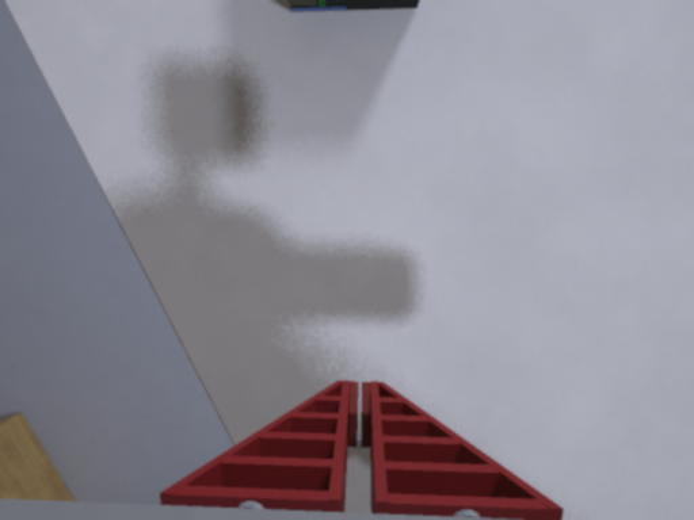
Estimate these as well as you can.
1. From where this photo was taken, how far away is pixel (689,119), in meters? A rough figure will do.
0.20m
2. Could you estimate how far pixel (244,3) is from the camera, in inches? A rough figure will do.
8in
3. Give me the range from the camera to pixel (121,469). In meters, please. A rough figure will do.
1.09m
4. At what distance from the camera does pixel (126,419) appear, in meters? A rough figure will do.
1.07m
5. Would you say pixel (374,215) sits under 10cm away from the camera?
Nope
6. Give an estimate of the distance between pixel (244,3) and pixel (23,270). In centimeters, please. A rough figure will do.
109cm
